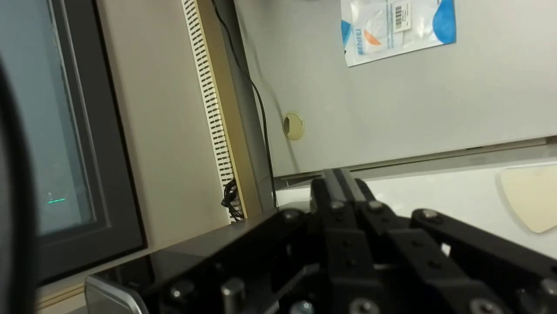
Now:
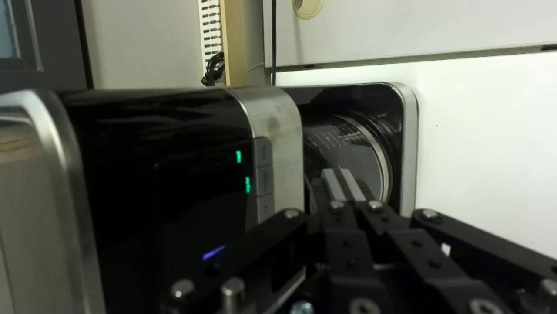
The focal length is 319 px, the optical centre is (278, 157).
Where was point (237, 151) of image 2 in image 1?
hidden
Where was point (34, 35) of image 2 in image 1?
[104, 203]
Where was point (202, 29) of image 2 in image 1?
[218, 163]
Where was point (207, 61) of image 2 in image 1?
[224, 185]
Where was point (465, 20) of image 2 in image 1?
[406, 134]
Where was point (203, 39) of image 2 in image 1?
[219, 170]
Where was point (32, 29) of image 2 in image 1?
[103, 199]
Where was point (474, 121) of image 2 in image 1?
hidden
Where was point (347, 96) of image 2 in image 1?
hidden
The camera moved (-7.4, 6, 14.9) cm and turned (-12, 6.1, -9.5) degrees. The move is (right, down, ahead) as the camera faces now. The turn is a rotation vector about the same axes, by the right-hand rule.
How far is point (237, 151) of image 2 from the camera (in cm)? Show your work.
Match in image 1: hidden, so can't triangulate
Depth ≈ 16.1 cm
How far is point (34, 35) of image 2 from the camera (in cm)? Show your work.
Match in image 1: (104, 203)
Lens distortion: small
With the camera's turn undone = (104, 203) rotated by (12, -6.1, 9.5) degrees = (57, 103)
Shift in y = 103 - 35 = 68 px
Pixels from centre = 103 - 157 = -54 px
Depth = (focal length × move down - pixels from centre × move ahead) / shift = (319 × 6 - (-54) × 14.9) / 68 = (1914 - (-804.6)) / 68 = 2718.6 / 68 = 40.0 cm
